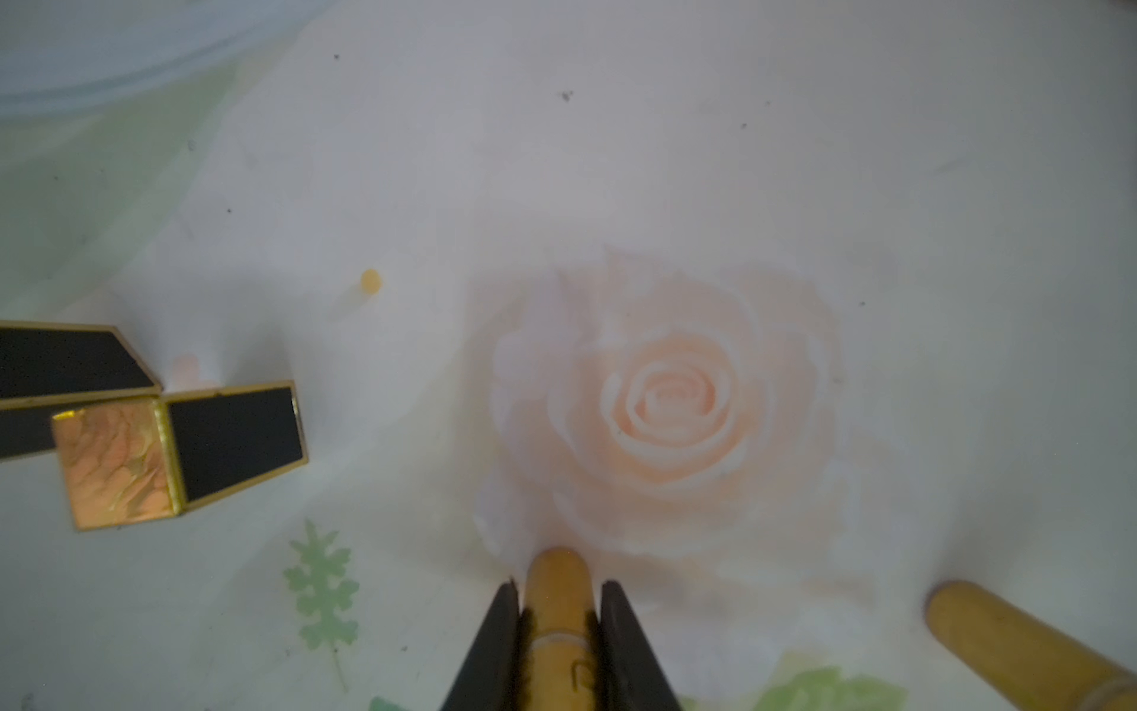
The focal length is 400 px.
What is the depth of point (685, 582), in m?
0.11
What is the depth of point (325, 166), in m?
0.11
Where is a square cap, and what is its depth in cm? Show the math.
Location: (179, 457)
Opposite edges: (172, 395), (190, 509)
Span in pixels = sqrt((190 - 172)^2 + (509 - 395)^2) = 115 px
Actual span: about 2.2 cm
Depth = focal length * actual span / span in pixels = 400 * 2.2 / 115 = 7.7 cm
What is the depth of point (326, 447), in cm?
11.4
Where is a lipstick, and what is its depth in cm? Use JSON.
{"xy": [557, 573], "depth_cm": 10.1}
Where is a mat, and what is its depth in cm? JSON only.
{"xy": [800, 155], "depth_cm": 10.3}
